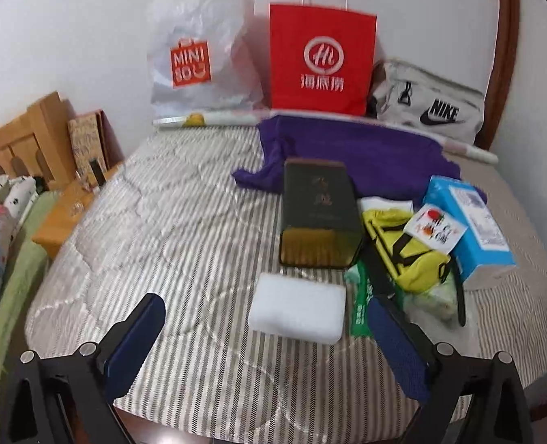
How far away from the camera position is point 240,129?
49.9 cm

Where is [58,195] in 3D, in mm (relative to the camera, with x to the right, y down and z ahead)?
(-737, -97, 616)

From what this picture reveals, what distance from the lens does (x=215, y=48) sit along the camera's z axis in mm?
385

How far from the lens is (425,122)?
477 millimetres

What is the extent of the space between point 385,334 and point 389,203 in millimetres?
235

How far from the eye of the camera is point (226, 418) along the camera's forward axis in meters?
0.153

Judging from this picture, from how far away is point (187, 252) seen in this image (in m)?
0.272

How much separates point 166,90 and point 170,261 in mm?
389

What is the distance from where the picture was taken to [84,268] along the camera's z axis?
24.4 cm

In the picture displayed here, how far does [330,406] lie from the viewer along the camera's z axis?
0.162 m

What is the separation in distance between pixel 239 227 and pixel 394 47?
2.072 ft

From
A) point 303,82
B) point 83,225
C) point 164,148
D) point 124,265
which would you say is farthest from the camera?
point 303,82

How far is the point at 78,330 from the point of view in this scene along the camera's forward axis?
0.620ft

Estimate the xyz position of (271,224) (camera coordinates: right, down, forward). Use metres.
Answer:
(-0.003, 0.003, 0.308)

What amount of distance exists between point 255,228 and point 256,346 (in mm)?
144

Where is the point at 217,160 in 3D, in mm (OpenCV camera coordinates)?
(-95, -106, 411)

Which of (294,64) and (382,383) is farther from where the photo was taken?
(294,64)

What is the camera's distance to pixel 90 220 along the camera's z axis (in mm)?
302

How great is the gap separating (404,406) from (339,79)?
0.577 meters

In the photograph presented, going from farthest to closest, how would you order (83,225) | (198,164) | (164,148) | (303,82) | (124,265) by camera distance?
(303,82) → (164,148) → (198,164) → (83,225) → (124,265)

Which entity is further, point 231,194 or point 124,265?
point 231,194

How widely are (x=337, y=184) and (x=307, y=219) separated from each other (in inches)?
2.66

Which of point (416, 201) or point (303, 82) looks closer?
point (416, 201)
